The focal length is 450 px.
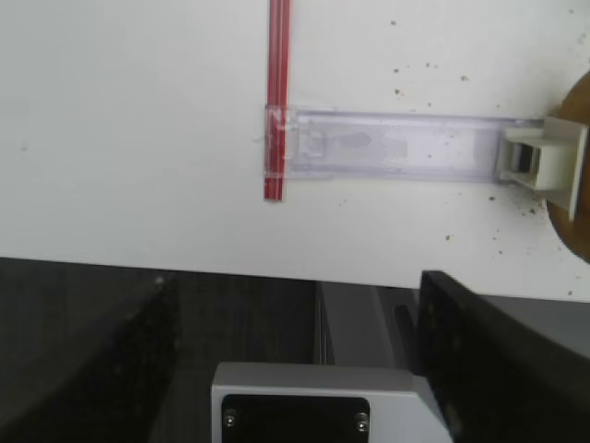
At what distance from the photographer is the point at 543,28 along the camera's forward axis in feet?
0.731

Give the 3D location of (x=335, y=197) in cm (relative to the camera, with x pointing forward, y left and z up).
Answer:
(25.2, -2.2, 0.2)

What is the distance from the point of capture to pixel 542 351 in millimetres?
78

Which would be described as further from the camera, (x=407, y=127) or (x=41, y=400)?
(x=407, y=127)

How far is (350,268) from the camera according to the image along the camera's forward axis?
262mm

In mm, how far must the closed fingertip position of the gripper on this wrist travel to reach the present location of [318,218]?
136

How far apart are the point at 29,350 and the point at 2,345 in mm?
70

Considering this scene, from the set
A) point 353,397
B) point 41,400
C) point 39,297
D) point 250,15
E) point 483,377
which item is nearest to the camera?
point 41,400

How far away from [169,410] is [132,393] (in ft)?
4.114

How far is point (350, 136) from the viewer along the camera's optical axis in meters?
0.242

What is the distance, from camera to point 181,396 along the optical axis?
1.183 metres

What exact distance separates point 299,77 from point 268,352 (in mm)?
991

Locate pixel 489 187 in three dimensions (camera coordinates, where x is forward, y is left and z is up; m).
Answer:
(0.245, -0.104, 0.007)

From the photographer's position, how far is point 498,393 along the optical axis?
79mm

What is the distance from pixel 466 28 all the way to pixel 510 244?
11.8 centimetres

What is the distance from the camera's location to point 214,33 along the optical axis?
9.19 inches

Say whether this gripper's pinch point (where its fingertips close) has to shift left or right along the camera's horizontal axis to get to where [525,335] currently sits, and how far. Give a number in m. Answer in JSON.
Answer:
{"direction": "right", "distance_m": 0.041}

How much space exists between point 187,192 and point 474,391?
0.198 metres

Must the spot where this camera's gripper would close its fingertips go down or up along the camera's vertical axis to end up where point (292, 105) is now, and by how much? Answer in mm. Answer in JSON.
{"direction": "up", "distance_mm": 78}

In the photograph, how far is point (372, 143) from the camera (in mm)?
242

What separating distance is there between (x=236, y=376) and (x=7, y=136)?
187 mm

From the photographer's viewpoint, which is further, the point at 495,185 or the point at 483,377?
the point at 495,185

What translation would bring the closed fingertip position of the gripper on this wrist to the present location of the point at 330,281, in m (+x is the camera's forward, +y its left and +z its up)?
(0.144, -0.019, -0.019)

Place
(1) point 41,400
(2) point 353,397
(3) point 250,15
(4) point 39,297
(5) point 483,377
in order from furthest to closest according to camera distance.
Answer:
(4) point 39,297 > (2) point 353,397 > (3) point 250,15 > (5) point 483,377 > (1) point 41,400

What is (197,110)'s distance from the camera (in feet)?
0.801

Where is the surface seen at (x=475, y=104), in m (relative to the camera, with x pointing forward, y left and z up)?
(0.234, -0.092, 0.049)

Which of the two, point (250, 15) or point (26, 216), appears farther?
point (26, 216)
